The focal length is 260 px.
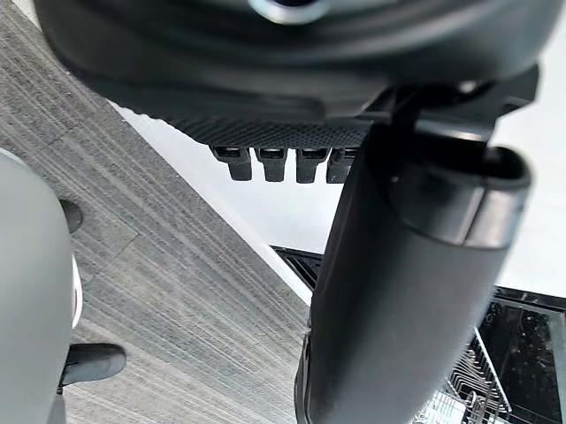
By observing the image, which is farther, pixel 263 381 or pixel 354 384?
pixel 263 381

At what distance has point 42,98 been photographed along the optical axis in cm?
46.7

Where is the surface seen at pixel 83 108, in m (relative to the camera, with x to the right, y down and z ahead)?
(-0.410, -0.226, 0.504)

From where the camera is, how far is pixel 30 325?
16.7 cm

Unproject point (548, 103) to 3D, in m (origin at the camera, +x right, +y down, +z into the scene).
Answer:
(0.125, -0.060, 0.129)

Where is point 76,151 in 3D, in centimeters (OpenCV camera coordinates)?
(-42.2, -14.2, 50.2)

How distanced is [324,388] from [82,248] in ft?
2.02

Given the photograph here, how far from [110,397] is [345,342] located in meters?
0.72

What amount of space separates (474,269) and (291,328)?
86.2cm

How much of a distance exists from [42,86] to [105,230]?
0.925 ft

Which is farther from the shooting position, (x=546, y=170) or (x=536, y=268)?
(x=536, y=268)

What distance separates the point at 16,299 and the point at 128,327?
0.48 m

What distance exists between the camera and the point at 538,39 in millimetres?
44

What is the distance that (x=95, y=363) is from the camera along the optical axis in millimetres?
532

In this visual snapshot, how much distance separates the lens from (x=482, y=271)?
4.6 cm

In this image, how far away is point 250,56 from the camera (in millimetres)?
40

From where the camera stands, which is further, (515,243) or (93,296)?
(93,296)

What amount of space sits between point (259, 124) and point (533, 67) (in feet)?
0.19

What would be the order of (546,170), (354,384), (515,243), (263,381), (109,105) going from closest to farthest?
(354,384)
(546,170)
(515,243)
(109,105)
(263,381)

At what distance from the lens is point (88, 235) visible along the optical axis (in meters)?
0.52

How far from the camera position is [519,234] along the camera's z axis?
0.643 ft

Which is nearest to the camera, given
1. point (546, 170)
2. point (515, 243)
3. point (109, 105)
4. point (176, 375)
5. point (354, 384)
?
point (354, 384)

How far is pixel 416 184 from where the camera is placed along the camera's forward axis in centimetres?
4.3
